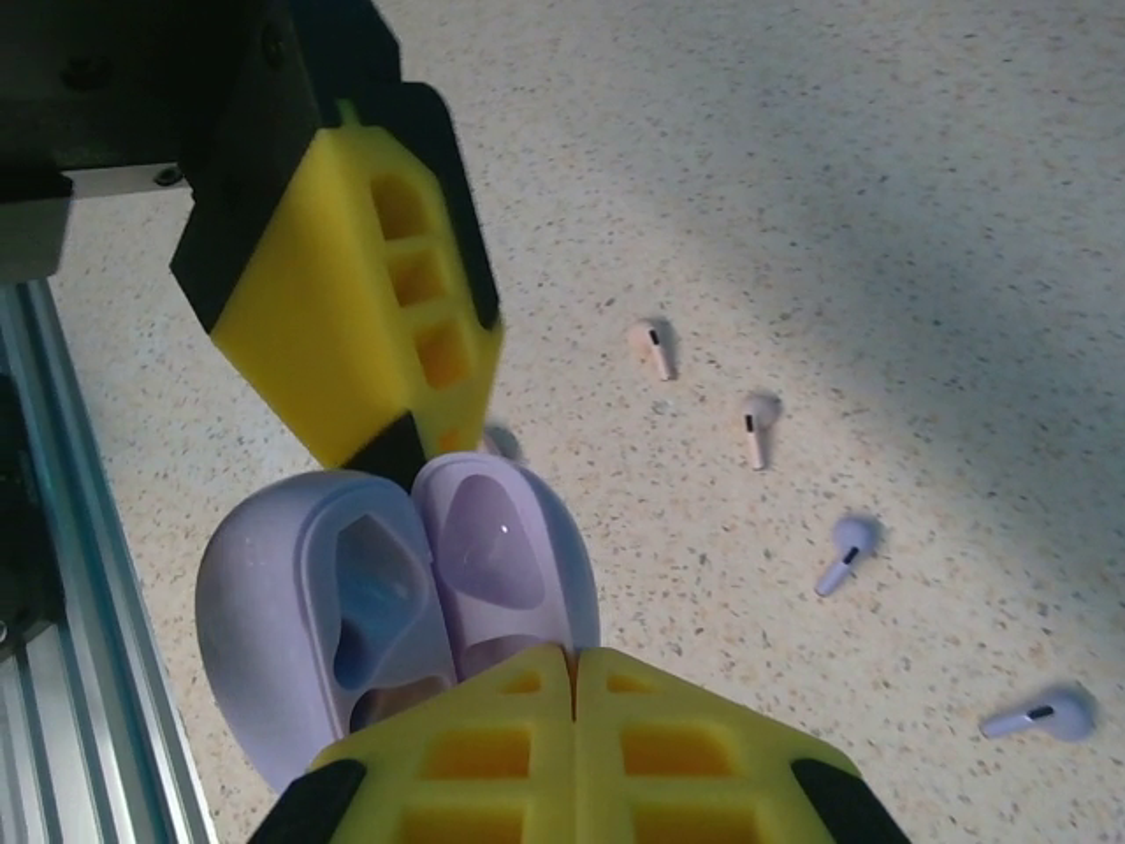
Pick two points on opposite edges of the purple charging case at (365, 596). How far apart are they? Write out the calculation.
Real size ≈ 5.2 cm
Edges: (206, 670), (563, 505)
Apparent size = √((563 − 206)² + (670 − 505)²) = 393 px
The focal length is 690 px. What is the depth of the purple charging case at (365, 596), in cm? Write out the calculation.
Distance = focal length × real size ÷ apparent size = 690 × 5.2 ÷ 393 = 9.1 cm
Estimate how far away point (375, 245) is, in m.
0.098
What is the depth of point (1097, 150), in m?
0.300
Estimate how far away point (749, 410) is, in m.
0.306
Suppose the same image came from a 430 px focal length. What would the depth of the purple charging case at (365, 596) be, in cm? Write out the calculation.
Distance = focal length × real size ÷ apparent size = 430 × 5.2 ÷ 393 = 5.7 cm
